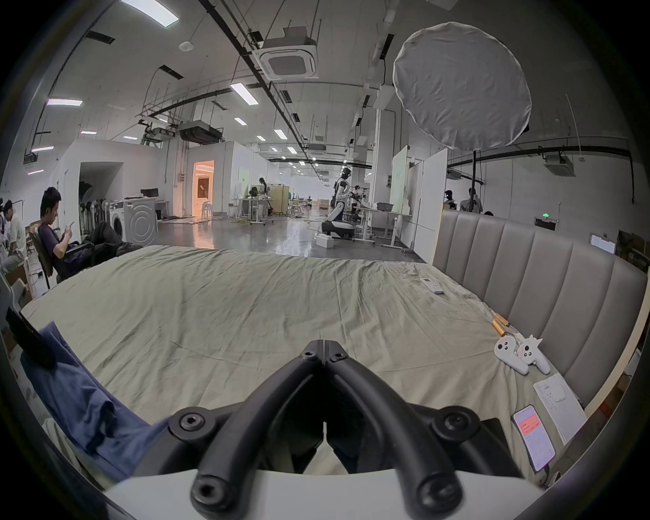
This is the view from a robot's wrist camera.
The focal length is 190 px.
Question: Tell me the distance from the camera to the point at (340,116). I need it in centimetres. Answer in JSON.
Answer: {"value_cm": 603}

Question: From the camera, how far is the point at (378,358), in centimetres? Answer in JSON.
Answer: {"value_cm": 38}

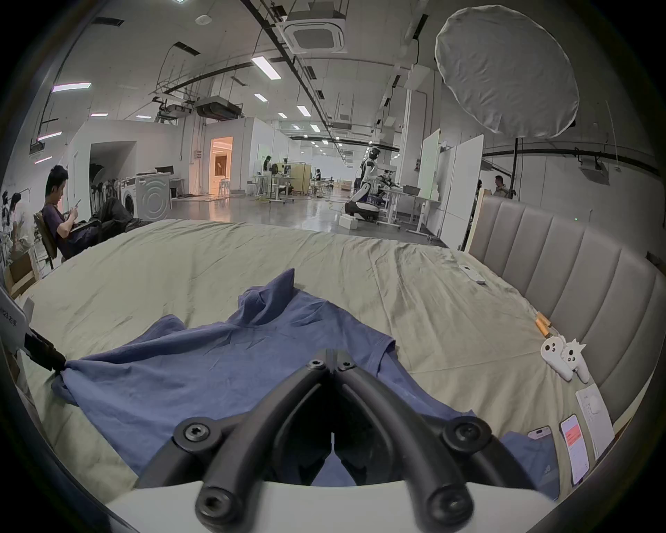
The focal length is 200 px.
Question: Tell me the distance from the camera to the point at (310,139). I need it in centimetres. Answer in JSON.
Answer: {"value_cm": 621}

Question: From the camera, how far is the point at (280,138), in centimetres? Answer in JSON.
Answer: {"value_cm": 620}

